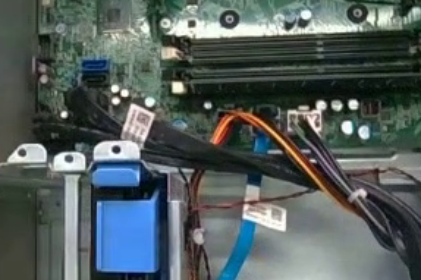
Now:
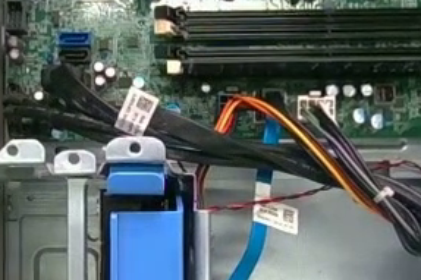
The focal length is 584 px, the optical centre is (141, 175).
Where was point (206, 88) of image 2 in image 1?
[208, 106]
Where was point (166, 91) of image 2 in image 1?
[175, 109]
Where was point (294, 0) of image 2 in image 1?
[287, 26]
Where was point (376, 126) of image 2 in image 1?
[363, 137]
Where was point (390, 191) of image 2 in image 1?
[364, 192]
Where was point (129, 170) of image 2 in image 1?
[111, 167]
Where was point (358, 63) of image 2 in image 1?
[343, 80]
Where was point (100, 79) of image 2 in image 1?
[116, 100]
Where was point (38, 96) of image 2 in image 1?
[64, 114]
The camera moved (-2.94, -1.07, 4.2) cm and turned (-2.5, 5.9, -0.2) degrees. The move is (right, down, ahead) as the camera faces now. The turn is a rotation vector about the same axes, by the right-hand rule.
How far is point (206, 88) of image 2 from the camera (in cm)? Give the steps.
Match in image 1: (208, 106)
Lens distortion: small
Without the rotation = (208, 106) rotated by (2.5, -5.9, 0.2) degrees = (148, 81)
Parallax in x = 148 - 206 = -58 px
Pixels from centre = 148 - 141 = 7 px
Depth = (focal length * move right - pixels from centre * move ahead) / parallax = (584 * (-2.94) - 7 * 4.2) / (-58) = (-1716.96 - 29.4) / (-58) = -1746.36 / (-58) = 30.1 cm
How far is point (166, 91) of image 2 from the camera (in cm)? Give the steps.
Match in image 1: (175, 109)
Lens distortion: small
Without the rotation = (175, 109) rotated by (2.5, -5.9, 0.2) degrees = (115, 83)
Parallax in x = 115 - 166 = -51 px
Pixels from centre = 115 - 141 = -26 px
Depth = (focal length * move right - pixels from centre * move ahead) / parallax = (584 * (-2.94) - (-26) * 4.2) / (-51) = (-1716.96 - (-109.2)) / (-51) = -1607.76 / (-51) = 31.5 cm
